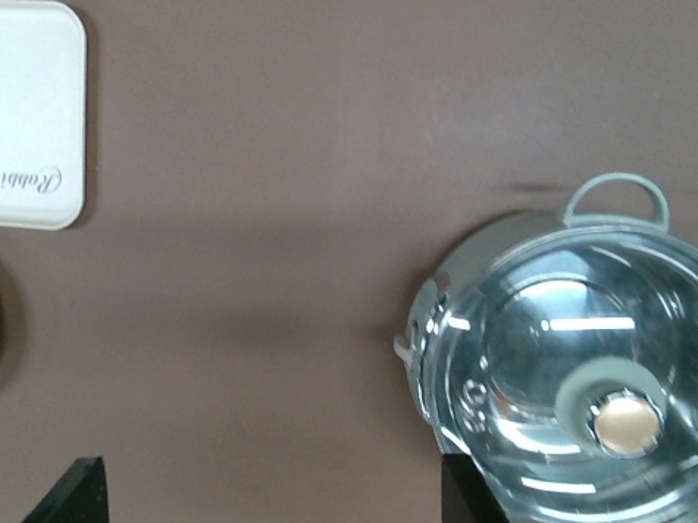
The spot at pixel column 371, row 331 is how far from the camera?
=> 56.1 centimetres
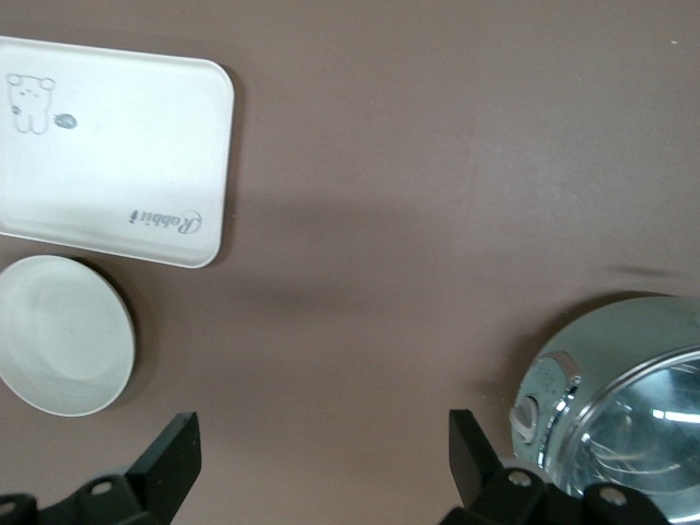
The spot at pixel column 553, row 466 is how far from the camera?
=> 32.9 centimetres
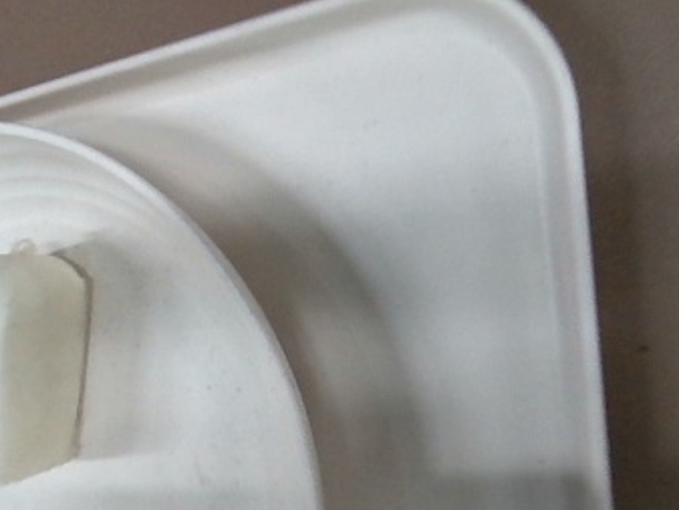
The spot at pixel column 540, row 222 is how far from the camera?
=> 17.5 centimetres
